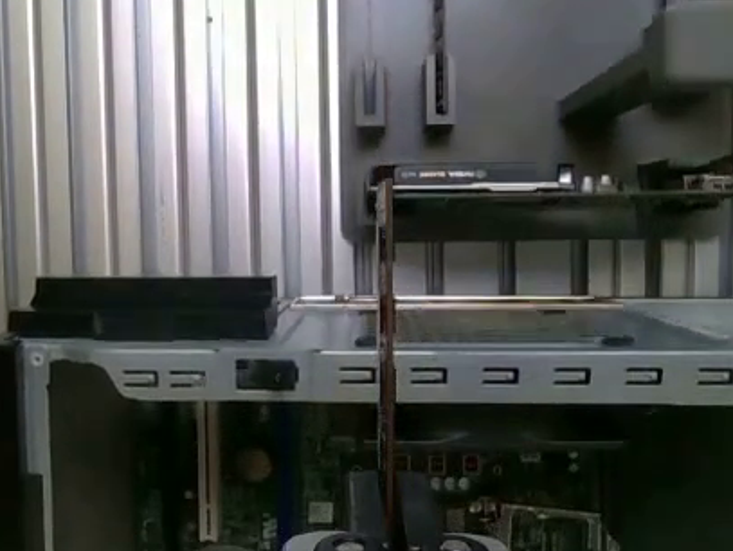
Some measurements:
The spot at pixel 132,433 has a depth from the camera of 37.9 centimeters.
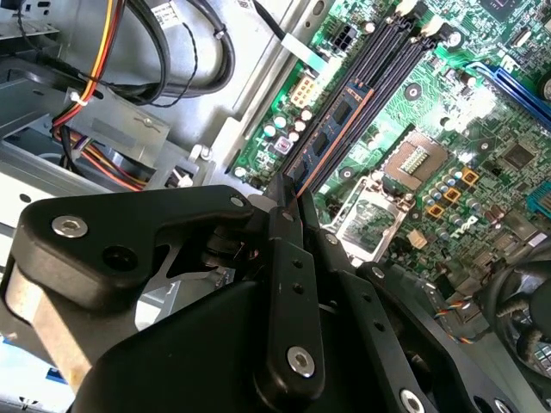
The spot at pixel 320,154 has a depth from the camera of 24.3 centimeters.
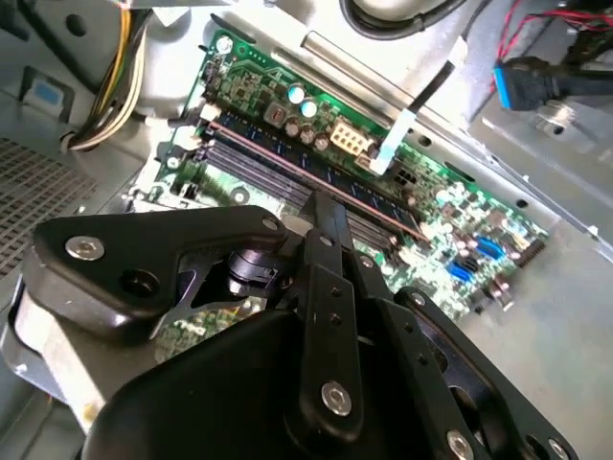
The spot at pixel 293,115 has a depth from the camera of 20.7 centimeters.
